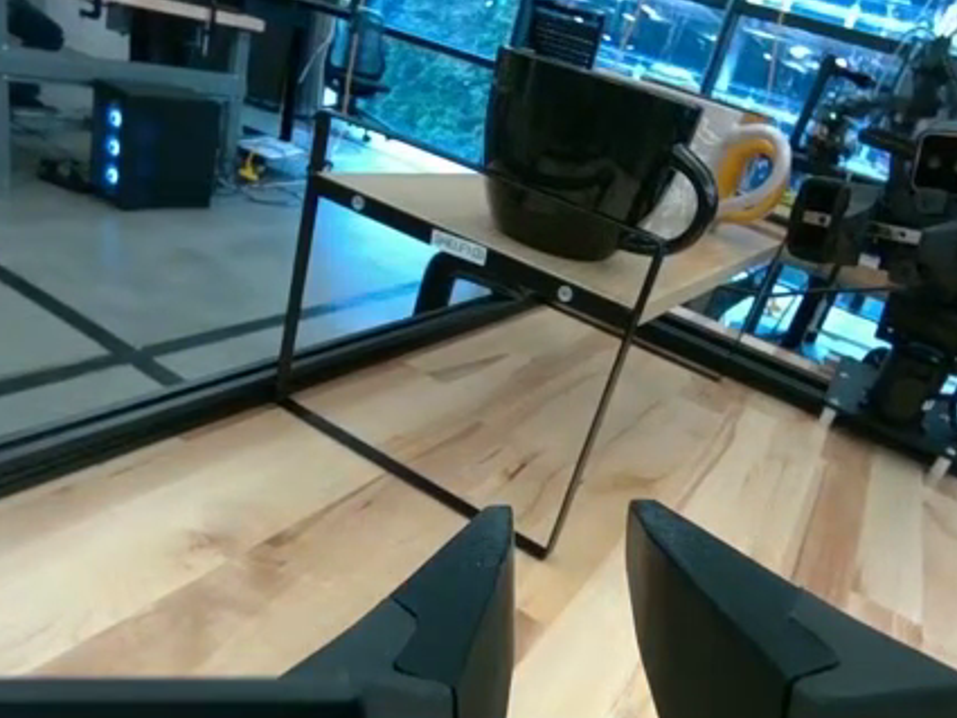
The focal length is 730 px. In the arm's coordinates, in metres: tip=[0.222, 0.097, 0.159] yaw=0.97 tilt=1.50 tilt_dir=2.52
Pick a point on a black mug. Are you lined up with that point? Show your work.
Black mug: pixel (586, 133)
Spot straight below the gripper: below the picture
Offset right in the picture ~ 0.016 m
Offset up in the picture ~ 0.270 m
Picture right, in the arm's axes = (cos(yaw), sin(yaw)) = (cos(0.97), sin(0.97)) = (0.565, 0.825)
Picture up, in the arm's axes = (-sin(yaw), cos(yaw)) = (-0.825, 0.565)
Move = offset right * picture right + offset up * picture up = 0.016 * (0.565, 0.825) + 0.270 * (-0.825, 0.565) = (-0.214, 0.166) m
New position = tip + move = (0.222, 0.097) + (-0.214, 0.166) = (0.008, 0.263) m
Length of the move = sqrt((-0.214)**2 + 0.166**2) = 0.271 m
Lined up (within 0.02 m)? 0.271 >= 0.02, so no
